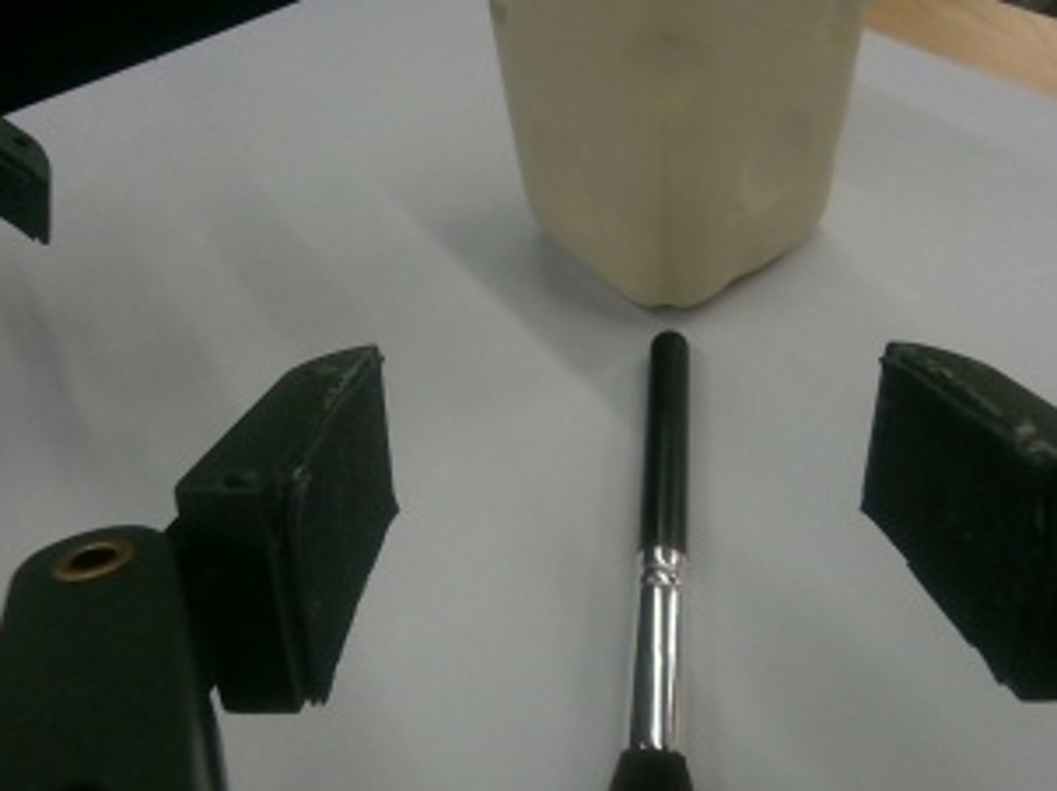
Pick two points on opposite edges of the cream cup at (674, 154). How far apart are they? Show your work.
Real size ≈ 9.4 cm
Opposite edges: (519, 154), (834, 154)
Size in the image = 834 − 519 = 315 px
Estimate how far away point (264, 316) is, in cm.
26.1
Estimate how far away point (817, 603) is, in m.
0.178
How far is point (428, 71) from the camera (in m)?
0.359
